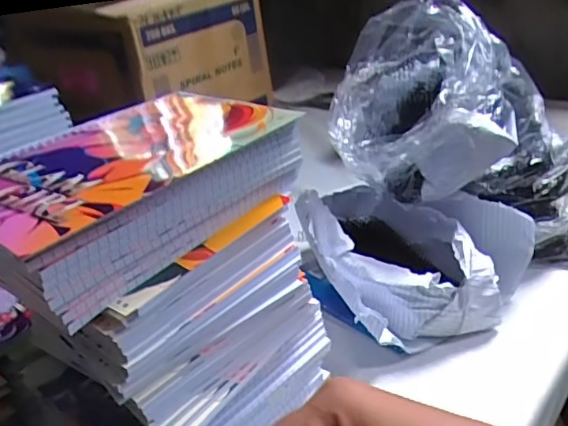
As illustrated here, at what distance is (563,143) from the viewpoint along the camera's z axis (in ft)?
2.02

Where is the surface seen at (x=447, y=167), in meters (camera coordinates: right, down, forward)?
(0.168, -0.047, 0.555)

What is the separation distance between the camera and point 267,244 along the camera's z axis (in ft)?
1.25

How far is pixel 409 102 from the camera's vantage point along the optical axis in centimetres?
60.0

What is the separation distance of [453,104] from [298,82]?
2.431ft

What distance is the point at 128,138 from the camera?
37.3 centimetres

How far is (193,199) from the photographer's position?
1.095 feet

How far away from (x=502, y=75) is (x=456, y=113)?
8.5 cm

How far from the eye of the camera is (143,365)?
323mm

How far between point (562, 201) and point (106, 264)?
514mm

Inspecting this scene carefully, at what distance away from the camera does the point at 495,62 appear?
1.742 ft

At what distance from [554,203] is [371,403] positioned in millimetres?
481

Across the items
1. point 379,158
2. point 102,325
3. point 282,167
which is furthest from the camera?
point 379,158

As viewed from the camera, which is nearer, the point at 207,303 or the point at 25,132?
the point at 207,303

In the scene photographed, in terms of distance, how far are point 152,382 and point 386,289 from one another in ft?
0.90

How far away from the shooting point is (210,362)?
0.36 metres

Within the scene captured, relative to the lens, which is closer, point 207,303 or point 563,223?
point 207,303

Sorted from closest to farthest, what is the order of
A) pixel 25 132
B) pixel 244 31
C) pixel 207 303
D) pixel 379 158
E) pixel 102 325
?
pixel 102 325 < pixel 207 303 < pixel 379 158 < pixel 25 132 < pixel 244 31

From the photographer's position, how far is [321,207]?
2.092ft

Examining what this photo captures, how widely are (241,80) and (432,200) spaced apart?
67.4 cm

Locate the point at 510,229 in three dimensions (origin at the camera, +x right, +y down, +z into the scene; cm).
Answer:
(24.2, 1.8, 57.5)

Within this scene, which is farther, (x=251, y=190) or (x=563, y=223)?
(x=563, y=223)

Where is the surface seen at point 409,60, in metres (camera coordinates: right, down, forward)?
(0.146, -0.177, 0.625)
